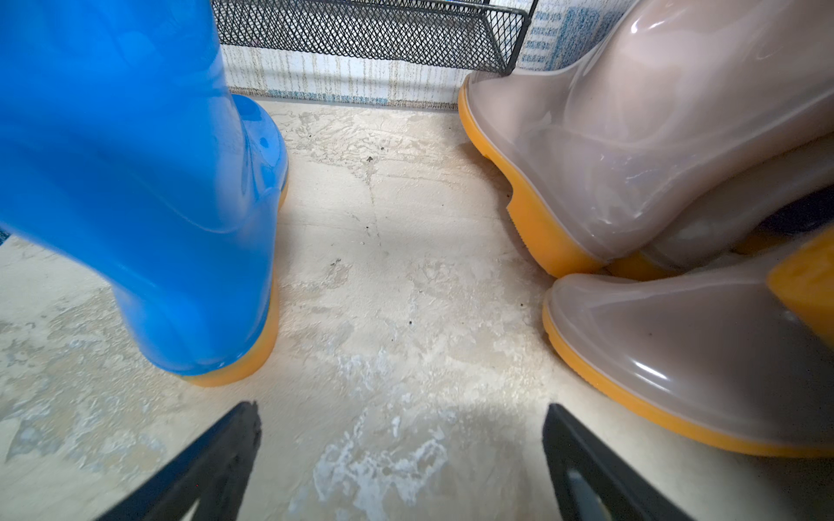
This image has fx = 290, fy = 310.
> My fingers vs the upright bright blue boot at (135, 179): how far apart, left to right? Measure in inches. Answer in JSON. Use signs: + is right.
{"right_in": -2.8}
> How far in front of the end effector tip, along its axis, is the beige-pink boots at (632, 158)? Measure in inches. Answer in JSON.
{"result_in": 4.1}
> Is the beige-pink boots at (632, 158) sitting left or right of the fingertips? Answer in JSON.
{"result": "right"}
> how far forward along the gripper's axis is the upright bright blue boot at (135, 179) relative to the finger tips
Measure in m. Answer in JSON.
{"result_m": 0.015}
